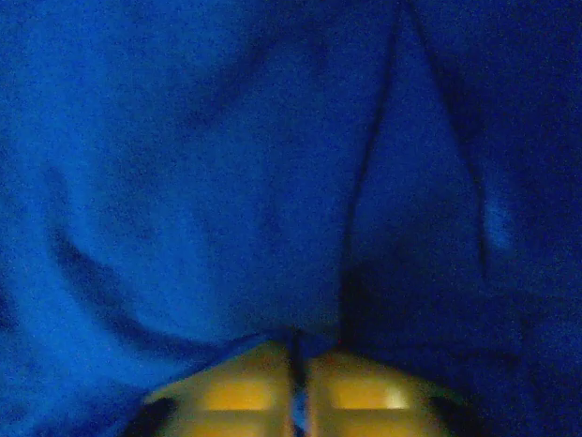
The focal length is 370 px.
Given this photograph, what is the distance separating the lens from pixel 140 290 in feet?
0.329

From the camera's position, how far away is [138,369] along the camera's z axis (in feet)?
0.361

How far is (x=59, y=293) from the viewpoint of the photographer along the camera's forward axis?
10.9cm

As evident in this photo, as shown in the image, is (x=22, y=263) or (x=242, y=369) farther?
(x=22, y=263)

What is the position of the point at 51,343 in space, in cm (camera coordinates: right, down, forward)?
(-7.7, 4.0, 11.7)

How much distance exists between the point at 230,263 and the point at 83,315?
0.054 metres

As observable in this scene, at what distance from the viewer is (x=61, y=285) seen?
10.7cm

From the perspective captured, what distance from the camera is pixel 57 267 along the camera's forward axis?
0.346ft

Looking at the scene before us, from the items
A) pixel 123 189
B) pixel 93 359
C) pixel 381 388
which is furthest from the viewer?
pixel 93 359

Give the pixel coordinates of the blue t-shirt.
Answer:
[227,180]

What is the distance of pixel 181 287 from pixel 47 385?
7.3cm

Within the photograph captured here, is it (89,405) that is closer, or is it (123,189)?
(123,189)

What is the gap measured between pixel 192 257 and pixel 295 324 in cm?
3.1

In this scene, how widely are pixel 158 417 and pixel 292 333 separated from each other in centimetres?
4.0

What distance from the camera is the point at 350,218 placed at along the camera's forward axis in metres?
0.079

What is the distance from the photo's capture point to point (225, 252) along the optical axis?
8.8cm

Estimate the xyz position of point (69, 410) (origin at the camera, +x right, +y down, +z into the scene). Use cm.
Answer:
(-7.6, 6.6, 12.5)

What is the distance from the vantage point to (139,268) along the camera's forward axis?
3.86 inches
